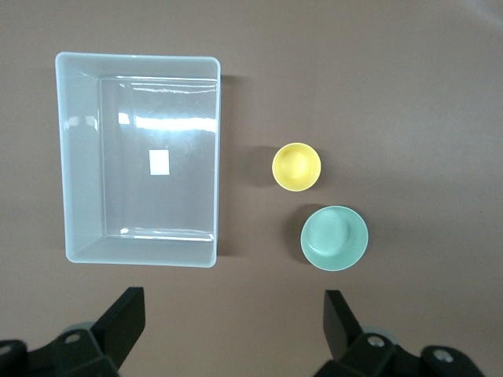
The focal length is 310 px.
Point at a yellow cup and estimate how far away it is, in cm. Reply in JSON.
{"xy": [295, 162], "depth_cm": 55.5}
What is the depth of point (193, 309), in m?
0.602
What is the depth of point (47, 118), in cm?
54.8
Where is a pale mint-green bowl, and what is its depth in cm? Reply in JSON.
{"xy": [334, 236], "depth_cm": 58.2}
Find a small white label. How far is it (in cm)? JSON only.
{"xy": [159, 157], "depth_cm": 55.9}
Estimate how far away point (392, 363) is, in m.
0.097
